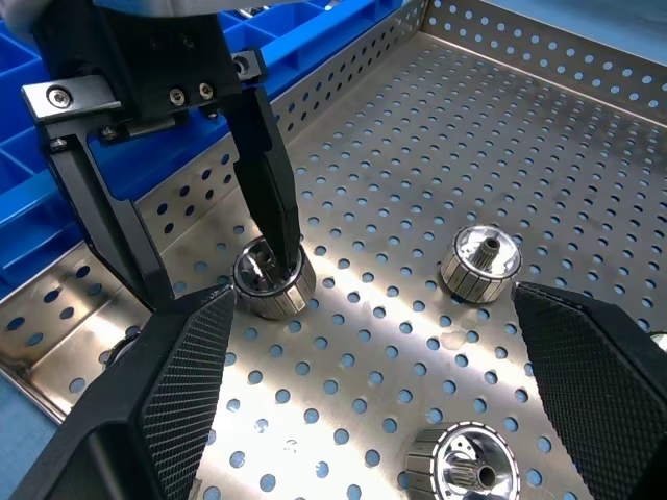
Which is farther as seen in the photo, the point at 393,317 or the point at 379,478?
the point at 393,317

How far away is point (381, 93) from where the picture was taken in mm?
344

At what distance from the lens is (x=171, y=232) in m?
0.226

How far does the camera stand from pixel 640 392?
6.1cm

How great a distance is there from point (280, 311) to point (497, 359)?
11.4 centimetres

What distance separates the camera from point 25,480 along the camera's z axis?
0.051 meters

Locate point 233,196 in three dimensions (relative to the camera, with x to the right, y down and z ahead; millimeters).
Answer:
(-58, -33, 259)

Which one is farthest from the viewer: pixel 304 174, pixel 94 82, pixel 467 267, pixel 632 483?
pixel 304 174

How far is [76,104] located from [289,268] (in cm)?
10.8

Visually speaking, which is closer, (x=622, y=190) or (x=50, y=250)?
(x=50, y=250)

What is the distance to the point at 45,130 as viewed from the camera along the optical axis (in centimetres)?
11.6

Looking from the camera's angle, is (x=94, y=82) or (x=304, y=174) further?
(x=304, y=174)

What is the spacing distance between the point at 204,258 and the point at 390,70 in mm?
249

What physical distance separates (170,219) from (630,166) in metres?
0.343

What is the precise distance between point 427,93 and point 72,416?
35.8cm

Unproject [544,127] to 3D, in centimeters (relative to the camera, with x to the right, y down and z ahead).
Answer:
(18.4, -10.3, 34.4)

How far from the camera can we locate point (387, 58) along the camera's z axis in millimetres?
377

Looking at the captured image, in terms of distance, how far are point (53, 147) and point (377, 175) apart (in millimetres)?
204

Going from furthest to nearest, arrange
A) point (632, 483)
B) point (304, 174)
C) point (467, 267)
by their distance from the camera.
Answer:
point (304, 174), point (467, 267), point (632, 483)

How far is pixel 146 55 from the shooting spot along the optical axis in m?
0.122

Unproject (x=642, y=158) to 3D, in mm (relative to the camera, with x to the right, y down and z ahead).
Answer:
(256, -73, 330)

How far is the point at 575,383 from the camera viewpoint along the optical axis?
7.7cm

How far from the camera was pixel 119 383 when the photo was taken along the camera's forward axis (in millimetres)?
62
